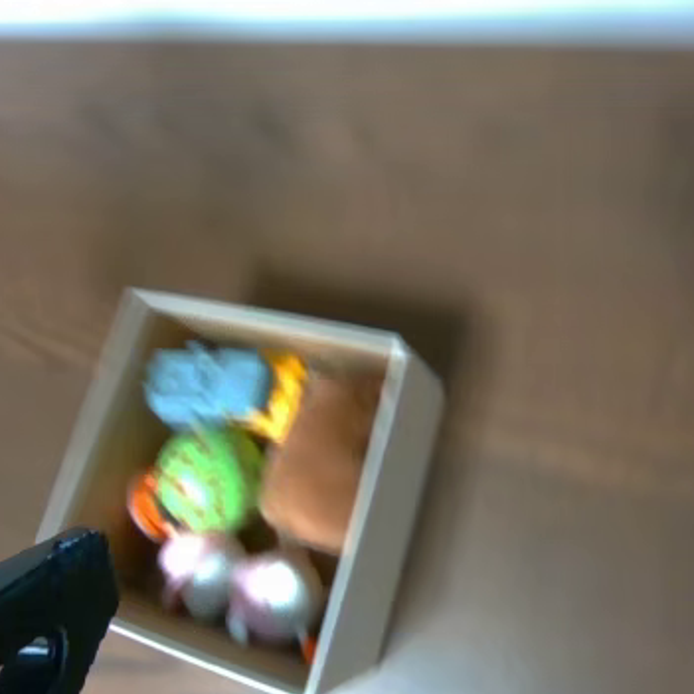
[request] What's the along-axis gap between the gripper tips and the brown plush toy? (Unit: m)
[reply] Around 0.230 m
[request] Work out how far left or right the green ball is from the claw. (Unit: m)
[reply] Left by 0.123 m
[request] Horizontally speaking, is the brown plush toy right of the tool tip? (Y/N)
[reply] N
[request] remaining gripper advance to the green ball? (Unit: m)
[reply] Around 0.257 m
